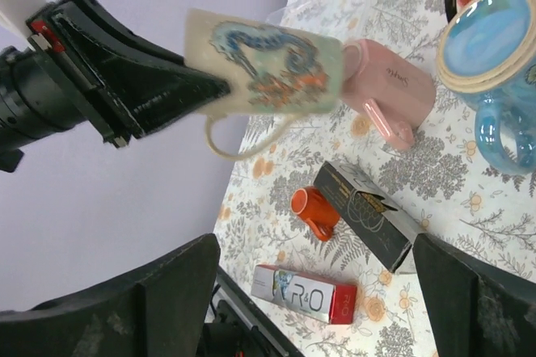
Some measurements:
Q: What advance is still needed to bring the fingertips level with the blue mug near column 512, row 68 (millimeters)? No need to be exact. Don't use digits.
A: one hundred thirty-six millimetres
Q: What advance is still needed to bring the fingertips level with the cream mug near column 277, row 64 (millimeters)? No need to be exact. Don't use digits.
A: one hundred ninety-six millimetres
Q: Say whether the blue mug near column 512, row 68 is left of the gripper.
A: no
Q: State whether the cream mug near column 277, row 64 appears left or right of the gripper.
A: left
